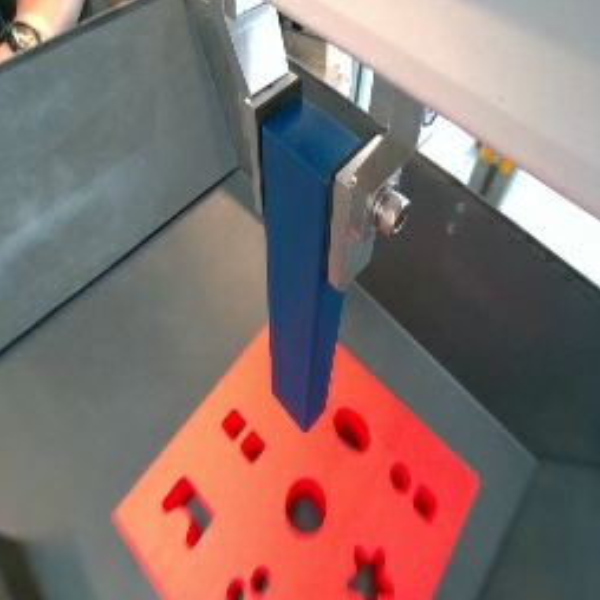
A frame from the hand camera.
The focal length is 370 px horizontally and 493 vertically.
Point <414, 17> or point <55, 296>, which one's closer?
Point <414, 17>.
Compute the depth of point <126, 43> in camera coordinates. (in mm)
487 mm.
How far do you reckon point <159, 206> is from point <407, 329> (mm)?
356 mm.
Is it point <407, 329> or point <301, 201> that's farther from the camera?
Point <407, 329>.
If you measured straight from point <126, 43> to point <301, 201> with a ruler, what would you get (mm)?
488 mm.
Going by depth from the camera, is point <315, 76> the nearer one relative to point <159, 206>? Reply YES or NO.
YES.
In three-dimensional space, how far apart are point <414, 17> and point <315, 76> (mm)?
391 mm.
